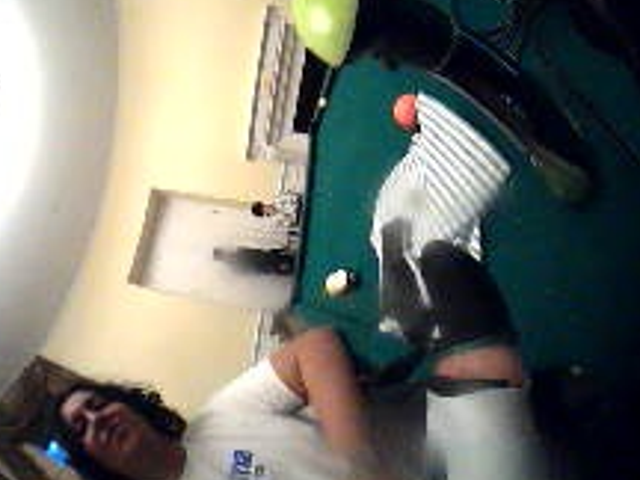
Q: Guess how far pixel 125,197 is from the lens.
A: ~9.5ft
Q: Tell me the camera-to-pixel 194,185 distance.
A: ~10.7ft
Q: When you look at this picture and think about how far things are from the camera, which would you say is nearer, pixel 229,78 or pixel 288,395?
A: pixel 288,395
